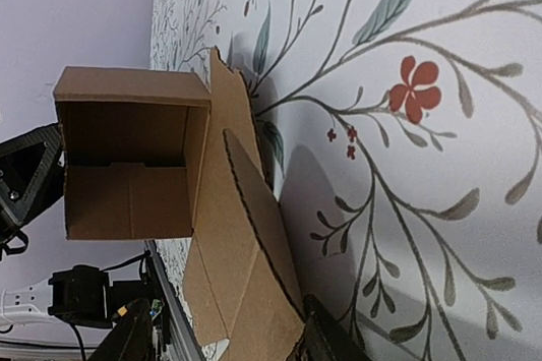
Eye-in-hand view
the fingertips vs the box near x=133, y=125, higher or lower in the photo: lower
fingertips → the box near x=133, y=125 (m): 0.184
